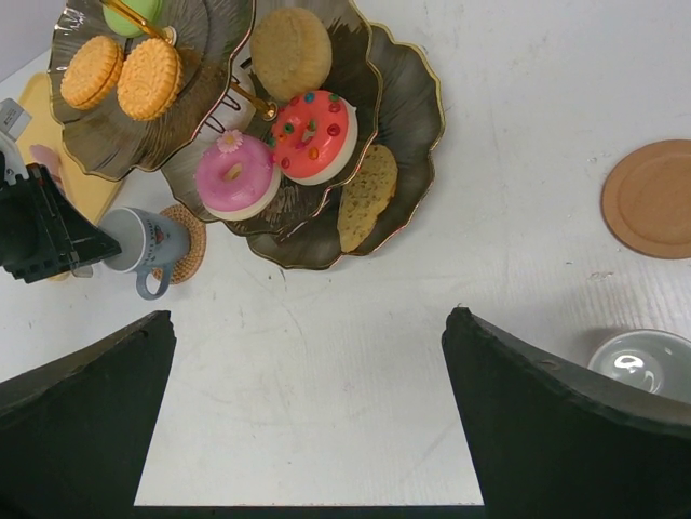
Toward which side of the image, left or right, must the wooden coaster @ (678, 188) move to be horizontally centred?
left
Which way along the image's horizontal axis does the wooden coaster @ (678, 188) need to go to meet the pink doughnut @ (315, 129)? Reply with left or right.
left
